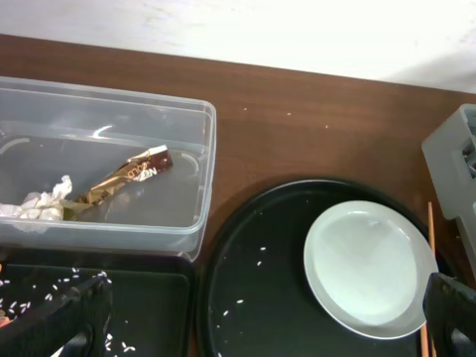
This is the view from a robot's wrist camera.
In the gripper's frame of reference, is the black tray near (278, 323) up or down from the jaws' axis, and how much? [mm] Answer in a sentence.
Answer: For the arm to point straight at the black tray near (278, 323), its up/down shift in the gripper's own frame is 257 millimeters down.
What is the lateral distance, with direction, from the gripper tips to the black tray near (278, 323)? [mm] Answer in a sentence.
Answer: Compared with the fingertips, the black tray near (278, 323) sits off to the side by 9 millimeters to the right.
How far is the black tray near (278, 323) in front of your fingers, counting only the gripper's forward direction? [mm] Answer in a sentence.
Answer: The forward distance from the fingertips along the approach axis to the black tray near (278, 323) is 202 millimeters.
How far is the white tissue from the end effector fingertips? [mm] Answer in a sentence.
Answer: The straight-line distance between the gripper tips and the white tissue is 387 millimeters.
